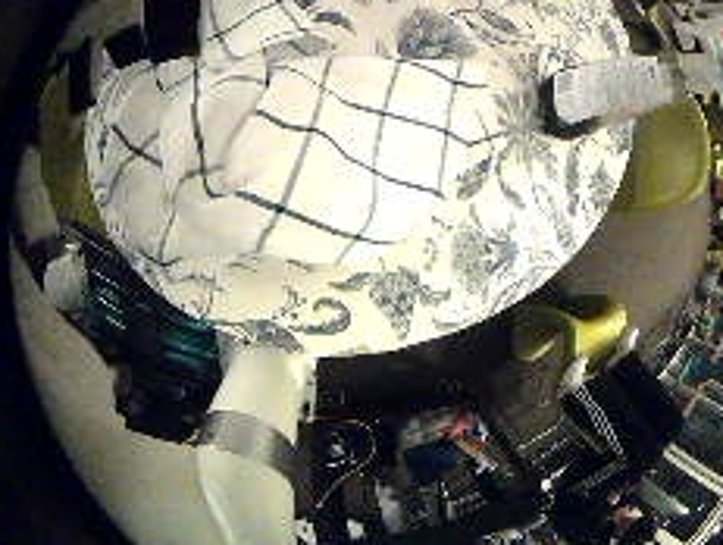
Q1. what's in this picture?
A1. A fisheye view of a rounded surface with a white, dark-patterned floral and grid cover, with yellow-green items and a dark jumble of stuff around it.

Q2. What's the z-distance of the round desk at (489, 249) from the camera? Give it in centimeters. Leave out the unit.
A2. 23.1

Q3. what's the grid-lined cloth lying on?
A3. the floral-patterned surface

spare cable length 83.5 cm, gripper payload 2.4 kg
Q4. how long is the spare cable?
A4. The spare cable is 83.5 cm long.

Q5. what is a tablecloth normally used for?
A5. It's used to cover and protect a table, or to decorate it.

